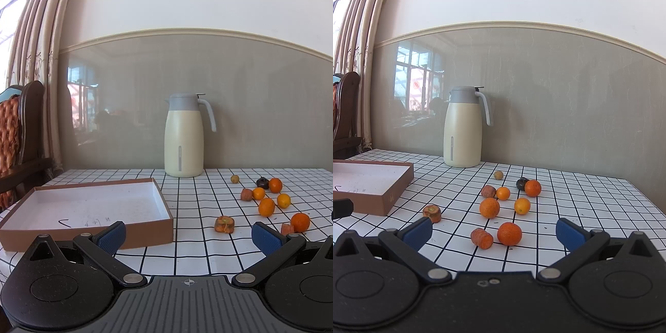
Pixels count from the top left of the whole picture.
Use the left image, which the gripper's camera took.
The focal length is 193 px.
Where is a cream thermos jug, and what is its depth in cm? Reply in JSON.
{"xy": [184, 135], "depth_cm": 59.6}
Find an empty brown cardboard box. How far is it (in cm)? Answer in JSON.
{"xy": [86, 204], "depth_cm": 41.8}
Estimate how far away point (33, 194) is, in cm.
37.1
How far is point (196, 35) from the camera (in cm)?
62.0
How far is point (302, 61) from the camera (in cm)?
64.4
